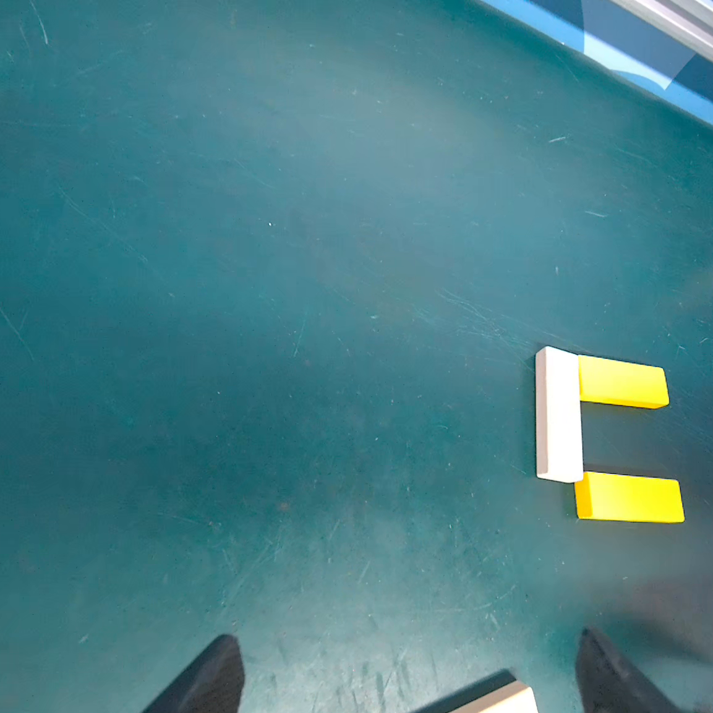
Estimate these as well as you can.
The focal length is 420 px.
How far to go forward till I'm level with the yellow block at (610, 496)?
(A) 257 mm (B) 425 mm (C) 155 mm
(C)
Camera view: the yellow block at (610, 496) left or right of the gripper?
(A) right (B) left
(A)
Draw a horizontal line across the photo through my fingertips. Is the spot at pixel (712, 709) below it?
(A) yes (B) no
(A)
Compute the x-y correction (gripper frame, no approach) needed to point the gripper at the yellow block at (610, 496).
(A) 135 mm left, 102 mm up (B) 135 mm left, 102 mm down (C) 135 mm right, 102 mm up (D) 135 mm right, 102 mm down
(D)
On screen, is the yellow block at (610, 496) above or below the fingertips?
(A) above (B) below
(A)
